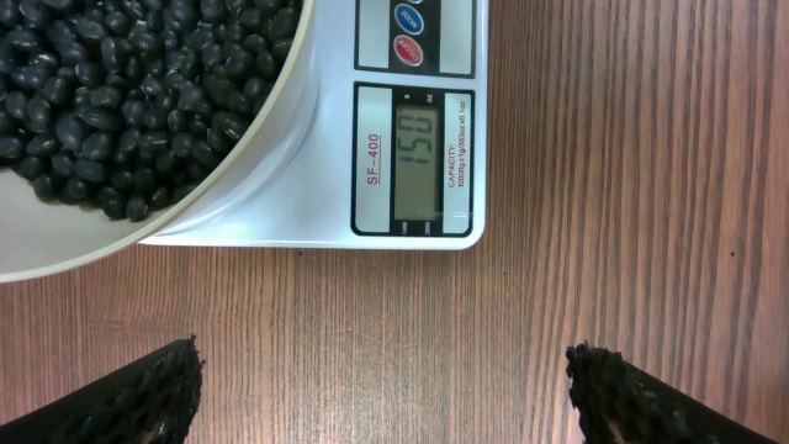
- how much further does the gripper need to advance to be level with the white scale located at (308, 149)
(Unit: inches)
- About 3.9 inches, forward only.
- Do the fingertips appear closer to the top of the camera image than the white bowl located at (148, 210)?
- No.
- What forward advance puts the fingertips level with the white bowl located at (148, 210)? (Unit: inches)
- Still 2.4 inches.
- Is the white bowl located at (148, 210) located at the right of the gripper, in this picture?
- no
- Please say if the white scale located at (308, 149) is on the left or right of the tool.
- For the white scale located at (308, 149), it's left.
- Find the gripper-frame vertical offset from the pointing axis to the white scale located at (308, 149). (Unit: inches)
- Move the gripper 1.0 inches up.
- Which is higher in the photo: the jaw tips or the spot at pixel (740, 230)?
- The spot at pixel (740, 230) is higher in the photo.
